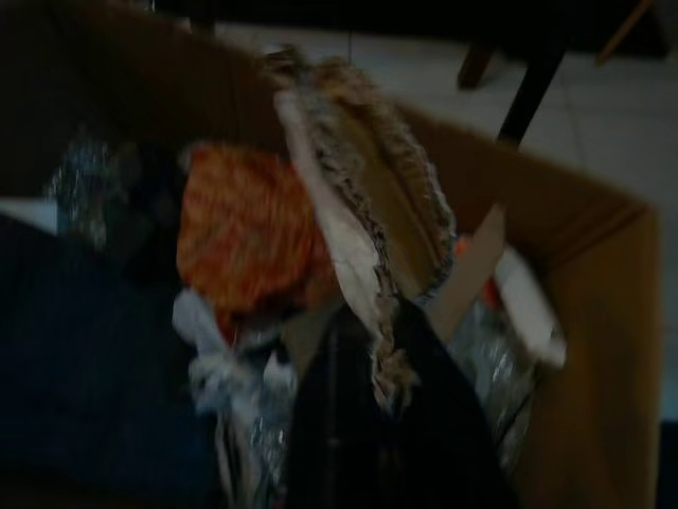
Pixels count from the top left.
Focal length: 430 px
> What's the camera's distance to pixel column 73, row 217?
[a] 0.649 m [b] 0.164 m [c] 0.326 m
c
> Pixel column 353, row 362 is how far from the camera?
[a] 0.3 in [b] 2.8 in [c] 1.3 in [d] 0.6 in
b
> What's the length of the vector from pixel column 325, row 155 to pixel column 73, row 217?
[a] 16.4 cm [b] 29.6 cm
b
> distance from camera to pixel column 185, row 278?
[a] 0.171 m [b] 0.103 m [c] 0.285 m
c
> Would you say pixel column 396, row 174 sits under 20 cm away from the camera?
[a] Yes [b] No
a
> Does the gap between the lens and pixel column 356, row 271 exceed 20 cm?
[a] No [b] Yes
a
